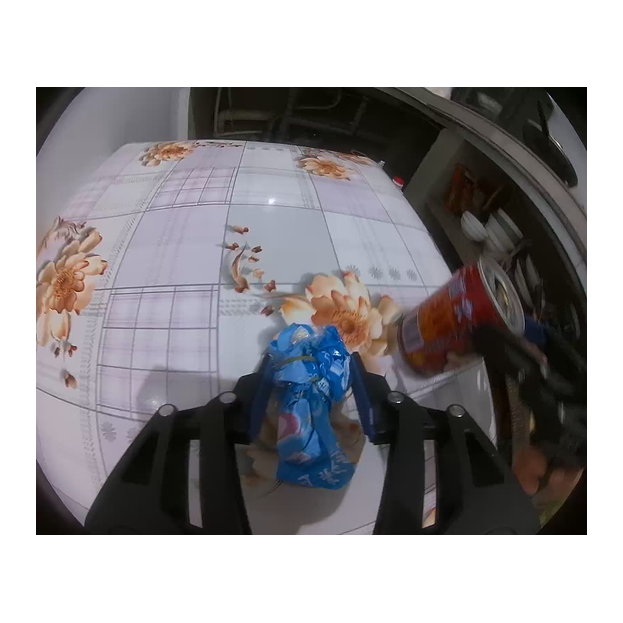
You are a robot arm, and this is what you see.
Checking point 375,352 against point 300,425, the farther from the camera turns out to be point 375,352.
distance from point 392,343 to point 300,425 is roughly 10.8 cm
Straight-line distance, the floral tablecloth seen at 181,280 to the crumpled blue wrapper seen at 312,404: 12.7 cm.
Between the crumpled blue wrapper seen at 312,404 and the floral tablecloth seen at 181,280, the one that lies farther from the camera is the floral tablecloth.
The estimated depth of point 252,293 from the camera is 15.0 cm.
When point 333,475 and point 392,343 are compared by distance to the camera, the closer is point 333,475.
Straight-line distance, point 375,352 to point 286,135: 114.6 cm.
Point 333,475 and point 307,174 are 31.9 cm apart.
